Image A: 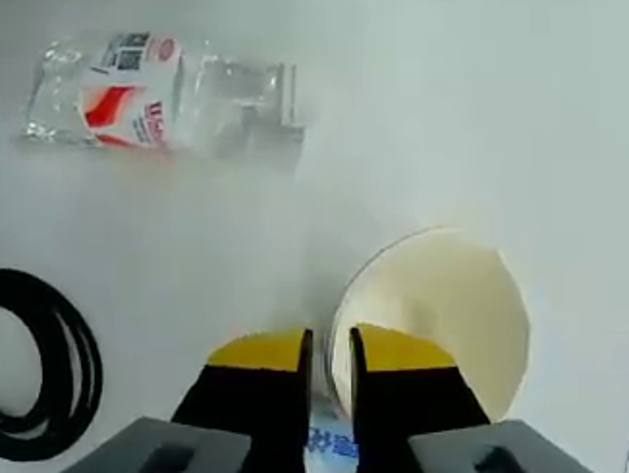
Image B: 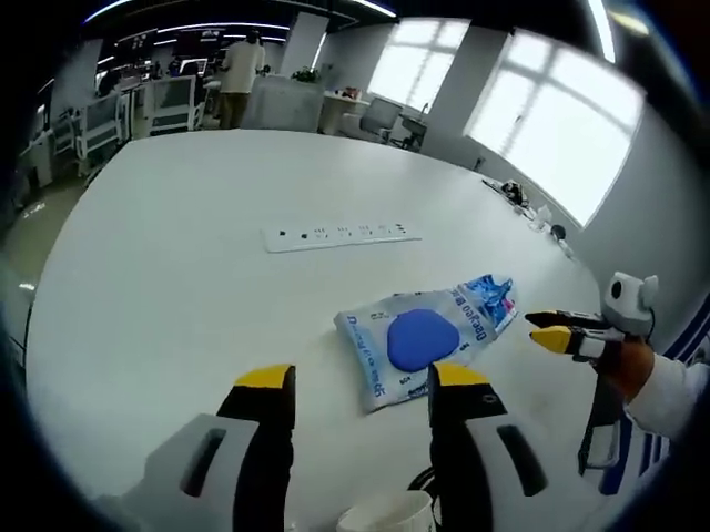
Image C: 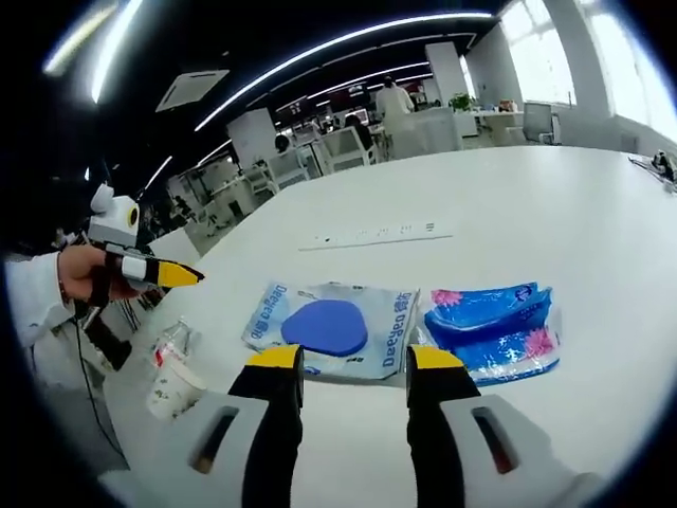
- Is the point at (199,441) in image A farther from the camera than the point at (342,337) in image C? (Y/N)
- N
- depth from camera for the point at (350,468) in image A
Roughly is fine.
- 171 mm
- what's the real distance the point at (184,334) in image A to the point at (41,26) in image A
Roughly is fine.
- 242 mm
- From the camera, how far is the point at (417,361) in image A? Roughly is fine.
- 90 mm
